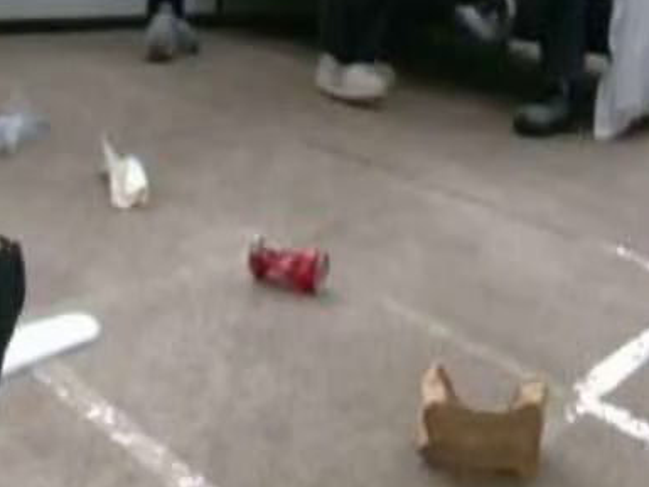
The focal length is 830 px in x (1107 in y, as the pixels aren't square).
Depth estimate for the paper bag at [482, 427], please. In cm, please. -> 95 centimetres.
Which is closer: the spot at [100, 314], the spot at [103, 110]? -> The spot at [100, 314].
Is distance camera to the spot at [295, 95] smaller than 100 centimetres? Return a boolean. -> False
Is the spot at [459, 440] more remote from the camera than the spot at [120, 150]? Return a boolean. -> False
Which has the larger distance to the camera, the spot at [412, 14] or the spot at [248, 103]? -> The spot at [412, 14].
